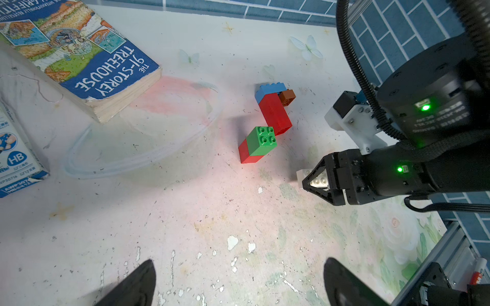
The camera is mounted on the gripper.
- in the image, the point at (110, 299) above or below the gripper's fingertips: below
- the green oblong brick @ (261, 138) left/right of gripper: right
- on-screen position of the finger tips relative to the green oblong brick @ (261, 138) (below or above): below
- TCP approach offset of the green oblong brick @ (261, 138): 19 centimetres
